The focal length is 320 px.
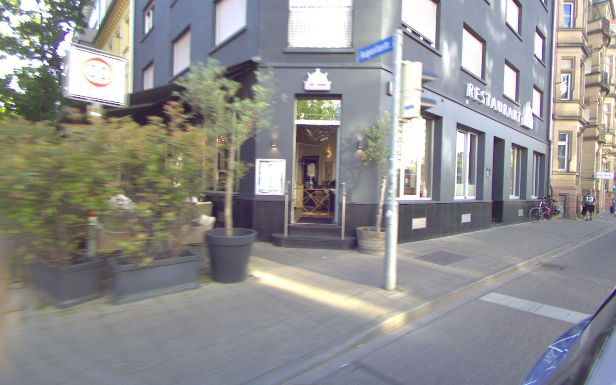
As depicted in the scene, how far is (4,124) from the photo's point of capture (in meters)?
5.17

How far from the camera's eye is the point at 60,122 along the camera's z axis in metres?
6.71

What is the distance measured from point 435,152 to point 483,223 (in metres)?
3.65

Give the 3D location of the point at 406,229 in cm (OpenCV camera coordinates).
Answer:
(255, 97, 786)

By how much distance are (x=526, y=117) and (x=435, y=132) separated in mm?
7799

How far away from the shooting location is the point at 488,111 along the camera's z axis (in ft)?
37.5

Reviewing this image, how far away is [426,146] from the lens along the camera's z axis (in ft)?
31.4

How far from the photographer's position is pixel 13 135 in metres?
4.95

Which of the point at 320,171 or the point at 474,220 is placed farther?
the point at 320,171

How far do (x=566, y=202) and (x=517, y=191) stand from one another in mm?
6026

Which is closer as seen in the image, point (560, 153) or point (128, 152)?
point (128, 152)

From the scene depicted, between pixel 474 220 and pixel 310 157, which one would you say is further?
pixel 310 157

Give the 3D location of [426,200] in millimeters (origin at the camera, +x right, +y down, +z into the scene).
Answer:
(3294, 289, 8551)

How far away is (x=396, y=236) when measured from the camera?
300 inches

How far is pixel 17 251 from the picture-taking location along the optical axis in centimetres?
309

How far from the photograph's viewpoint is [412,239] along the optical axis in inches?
318

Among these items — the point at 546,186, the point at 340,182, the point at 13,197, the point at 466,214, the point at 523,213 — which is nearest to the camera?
the point at 13,197

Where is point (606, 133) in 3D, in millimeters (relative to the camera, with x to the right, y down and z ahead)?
(23033, -4044, 24264)

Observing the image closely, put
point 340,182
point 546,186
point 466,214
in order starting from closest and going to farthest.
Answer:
1. point 340,182
2. point 466,214
3. point 546,186

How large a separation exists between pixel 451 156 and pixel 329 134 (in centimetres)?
367

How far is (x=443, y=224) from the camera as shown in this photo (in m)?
9.10

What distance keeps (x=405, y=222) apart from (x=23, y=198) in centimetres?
704

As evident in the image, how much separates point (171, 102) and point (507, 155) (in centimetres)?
1313
